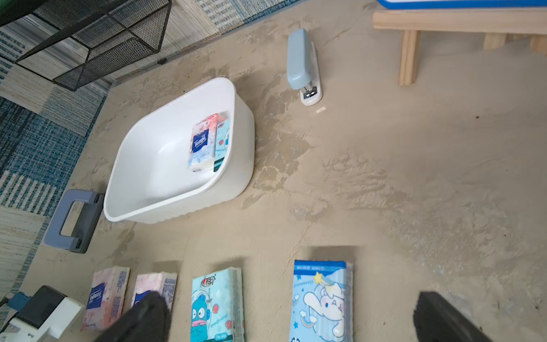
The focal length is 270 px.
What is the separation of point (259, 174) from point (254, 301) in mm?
142

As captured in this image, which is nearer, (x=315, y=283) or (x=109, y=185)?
(x=315, y=283)

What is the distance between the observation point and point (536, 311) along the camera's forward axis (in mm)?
187

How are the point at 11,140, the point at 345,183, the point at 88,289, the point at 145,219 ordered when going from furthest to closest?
1. the point at 11,140
2. the point at 88,289
3. the point at 145,219
4. the point at 345,183

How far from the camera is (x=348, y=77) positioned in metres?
0.35

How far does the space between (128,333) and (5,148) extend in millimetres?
830

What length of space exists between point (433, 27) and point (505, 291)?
200 mm

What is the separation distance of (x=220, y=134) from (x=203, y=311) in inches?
8.26

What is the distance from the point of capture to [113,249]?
0.50m

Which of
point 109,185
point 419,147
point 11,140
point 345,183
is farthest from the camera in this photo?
point 11,140

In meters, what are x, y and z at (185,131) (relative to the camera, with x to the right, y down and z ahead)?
(-0.151, -0.066, 0.486)

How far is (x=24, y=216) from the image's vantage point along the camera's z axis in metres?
0.69

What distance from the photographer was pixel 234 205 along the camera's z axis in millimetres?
379

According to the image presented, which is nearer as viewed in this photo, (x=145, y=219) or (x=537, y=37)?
(x=537, y=37)

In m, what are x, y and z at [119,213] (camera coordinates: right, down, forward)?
(-0.231, 0.058, 0.437)

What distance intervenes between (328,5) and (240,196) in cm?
31.1

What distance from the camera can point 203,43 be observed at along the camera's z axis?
623 millimetres

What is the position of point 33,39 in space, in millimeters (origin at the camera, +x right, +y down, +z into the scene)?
(-597, -308, 707)

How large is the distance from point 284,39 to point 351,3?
117mm

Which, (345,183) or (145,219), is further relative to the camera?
(145,219)

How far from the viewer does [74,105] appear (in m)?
0.79

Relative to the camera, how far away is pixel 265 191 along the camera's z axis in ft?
1.17

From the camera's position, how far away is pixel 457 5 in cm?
20.5
